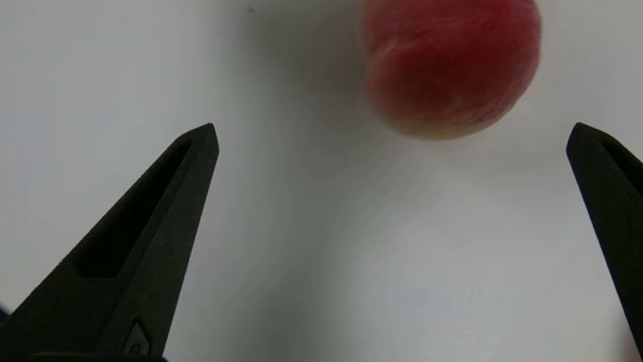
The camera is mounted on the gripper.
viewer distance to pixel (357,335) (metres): 0.245
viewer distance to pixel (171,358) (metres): 0.246
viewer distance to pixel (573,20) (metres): 0.213
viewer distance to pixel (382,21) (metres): 0.159
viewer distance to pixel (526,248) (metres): 0.235
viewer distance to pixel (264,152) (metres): 0.228
